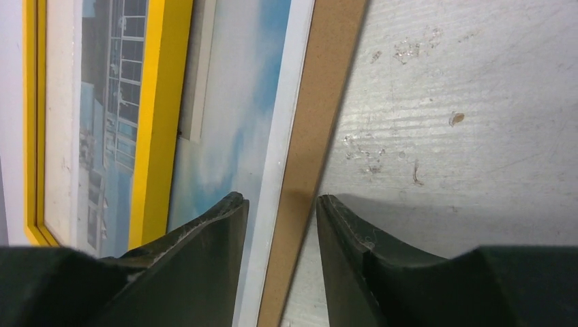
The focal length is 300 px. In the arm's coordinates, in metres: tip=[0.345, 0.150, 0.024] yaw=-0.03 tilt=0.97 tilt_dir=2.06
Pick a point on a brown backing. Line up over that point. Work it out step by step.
Brown backing: at (338, 13)
Spot straight below the gripper: (298, 194)
Error right in the picture ≈ 0.024 m
Error up in the picture ≈ 0.090 m
Picture right, in the arm's axes = (cos(yaw), sin(yaw)) = (cos(-0.03), sin(-0.03)) = (1.000, -0.030)
Picture up, in the arm's axes = (-sin(yaw), cos(yaw)) = (0.030, 1.000)
Move = error right × picture right + error up × picture up = 0.024 × (1.000, -0.030) + 0.090 × (0.030, 1.000) = (0.027, 0.089) m
Target = tip + move = (0.345, 0.150) + (0.027, 0.089) = (0.372, 0.239) m
Distance to move = √(0.027² + 0.089²) = 0.093 m
Lined up before the move (within 0.02 m)? 0.093 ≥ 0.02, so no
